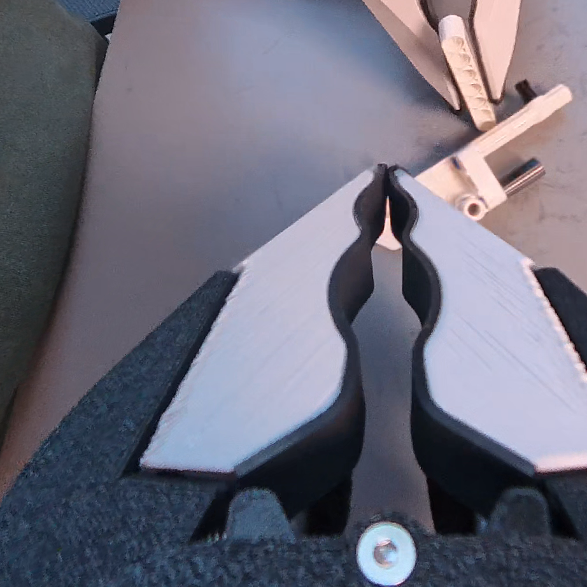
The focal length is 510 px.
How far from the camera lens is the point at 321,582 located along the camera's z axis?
0.054 m

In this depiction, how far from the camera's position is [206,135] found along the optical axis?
0.811 feet

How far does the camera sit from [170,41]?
0.908 ft

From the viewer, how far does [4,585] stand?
0.064 metres

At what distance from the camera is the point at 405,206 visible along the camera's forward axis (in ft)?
0.377

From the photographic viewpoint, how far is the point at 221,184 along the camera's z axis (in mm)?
235

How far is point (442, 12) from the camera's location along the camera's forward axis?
20.1 cm

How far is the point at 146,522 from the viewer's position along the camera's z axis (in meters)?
0.067

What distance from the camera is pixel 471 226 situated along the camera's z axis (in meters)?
0.102
